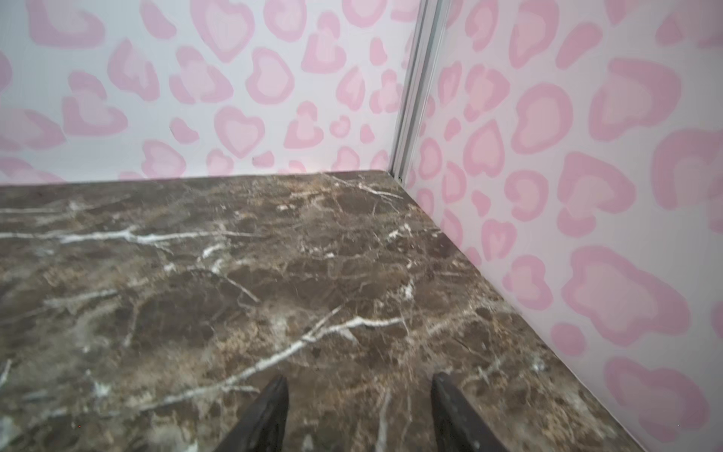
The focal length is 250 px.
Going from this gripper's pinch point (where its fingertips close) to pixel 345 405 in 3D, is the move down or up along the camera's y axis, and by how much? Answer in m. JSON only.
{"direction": "down", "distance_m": 0.067}

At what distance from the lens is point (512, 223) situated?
329mm

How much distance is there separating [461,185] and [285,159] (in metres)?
0.30

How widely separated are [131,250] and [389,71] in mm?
435

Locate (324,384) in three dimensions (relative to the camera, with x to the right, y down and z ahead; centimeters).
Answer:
(-2.6, 10.9, 18.7)

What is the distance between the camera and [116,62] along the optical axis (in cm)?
31.7

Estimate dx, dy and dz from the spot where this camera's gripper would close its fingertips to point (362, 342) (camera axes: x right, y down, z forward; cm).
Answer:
(0.3, 4.2, 12.2)

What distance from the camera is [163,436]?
6.02 inches

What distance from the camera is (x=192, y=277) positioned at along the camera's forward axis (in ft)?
0.80

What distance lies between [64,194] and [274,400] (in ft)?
1.39

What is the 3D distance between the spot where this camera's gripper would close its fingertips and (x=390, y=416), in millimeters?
113

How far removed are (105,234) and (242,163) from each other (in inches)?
8.19

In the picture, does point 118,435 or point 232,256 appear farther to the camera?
point 232,256

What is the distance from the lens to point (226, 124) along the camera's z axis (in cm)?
39.4

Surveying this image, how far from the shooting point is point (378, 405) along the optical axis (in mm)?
181

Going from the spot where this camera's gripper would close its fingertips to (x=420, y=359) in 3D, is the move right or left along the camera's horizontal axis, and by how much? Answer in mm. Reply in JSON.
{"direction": "right", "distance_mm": 52}

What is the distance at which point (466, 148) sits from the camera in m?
0.39

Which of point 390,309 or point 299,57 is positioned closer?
point 390,309

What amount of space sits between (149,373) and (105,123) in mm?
345

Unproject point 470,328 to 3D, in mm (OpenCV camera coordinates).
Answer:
(106, 90, 242)

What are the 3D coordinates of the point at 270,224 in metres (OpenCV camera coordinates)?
(-0.113, -0.003, 0.321)

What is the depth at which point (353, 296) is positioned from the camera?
9.92 inches

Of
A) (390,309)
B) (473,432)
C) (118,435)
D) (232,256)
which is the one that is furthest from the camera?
(232,256)

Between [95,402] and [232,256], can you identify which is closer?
[95,402]

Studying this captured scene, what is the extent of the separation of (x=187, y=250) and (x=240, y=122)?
0.22m

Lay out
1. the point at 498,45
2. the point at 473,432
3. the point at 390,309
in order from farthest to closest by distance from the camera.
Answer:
the point at 498,45
the point at 390,309
the point at 473,432

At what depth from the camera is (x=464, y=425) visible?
6.7cm
